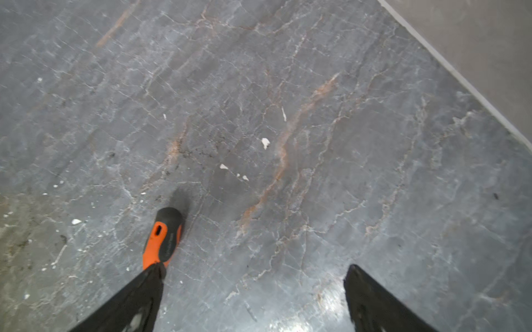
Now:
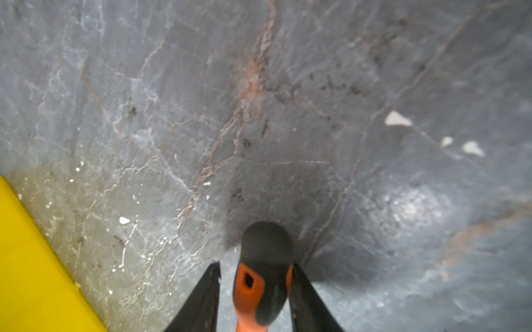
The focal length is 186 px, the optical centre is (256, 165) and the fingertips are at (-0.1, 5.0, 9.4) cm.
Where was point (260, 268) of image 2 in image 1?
[166, 222]
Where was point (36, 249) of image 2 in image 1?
out of view
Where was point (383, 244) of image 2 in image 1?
[220, 220]
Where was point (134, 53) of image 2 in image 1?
[124, 131]
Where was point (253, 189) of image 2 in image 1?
[167, 195]
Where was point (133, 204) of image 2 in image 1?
[89, 208]
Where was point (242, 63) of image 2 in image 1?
[172, 141]
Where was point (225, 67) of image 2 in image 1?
[164, 142]
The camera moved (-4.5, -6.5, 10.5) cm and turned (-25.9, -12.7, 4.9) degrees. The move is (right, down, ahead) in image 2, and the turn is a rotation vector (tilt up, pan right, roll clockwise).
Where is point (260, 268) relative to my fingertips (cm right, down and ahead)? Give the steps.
Match in image 1: (166, 222)
Lens distortion: small
Without the rotation = (166, 222) rotated by (25.9, 12.7, -4.9) degrees = (217, 140)
Disparity in y = 140 - 268 = -128 px
Pixels from centre = 140 - 165 = -25 px
Depth = (focal length · move down - pixels from centre · move ahead) / disparity = (186 · (-6.5) - (-25) · 10.5) / (-128) = (-1209 - (-262.5)) / (-128) = -946.5 / (-128) = 7.4 cm
Right of the camera ≈ 0.2 cm
Down from the camera ≈ 3.9 cm
From the fingertips = (right, down, depth) - fingertips = (0.2, 3.9, 7.4) - (-0.1, 5.0, 9.4) = (0.3, -1.1, -2.0) cm
Between the fingers? no
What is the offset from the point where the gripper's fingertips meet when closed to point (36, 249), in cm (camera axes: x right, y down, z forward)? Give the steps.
Match in image 1: out of view, so can't triangulate
Depth ≈ 15.6 cm
Right of the camera ≈ -18.5 cm
Down from the camera ≈ 6.6 cm
From the fingertips = (right, down, depth) - fingertips = (-18.5, 6.6, 15.6) - (-0.1, 5.0, 9.4) = (-18.4, 1.6, 6.2) cm
Between the fingers? no
